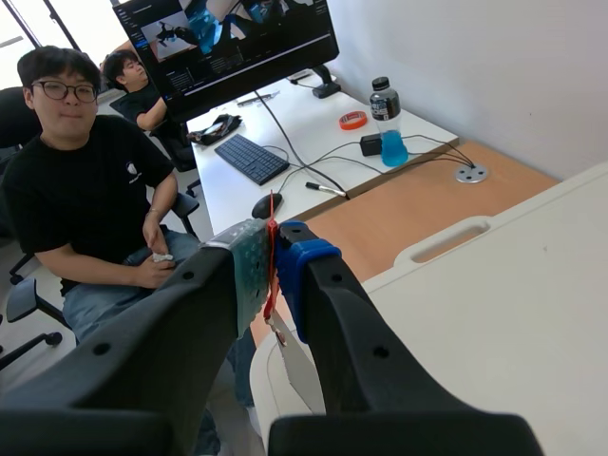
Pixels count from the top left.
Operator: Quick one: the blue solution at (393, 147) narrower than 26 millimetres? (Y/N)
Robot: N
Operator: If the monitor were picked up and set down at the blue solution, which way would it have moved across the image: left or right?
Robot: right
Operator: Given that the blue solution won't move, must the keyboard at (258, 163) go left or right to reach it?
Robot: right
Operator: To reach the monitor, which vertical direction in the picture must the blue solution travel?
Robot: up
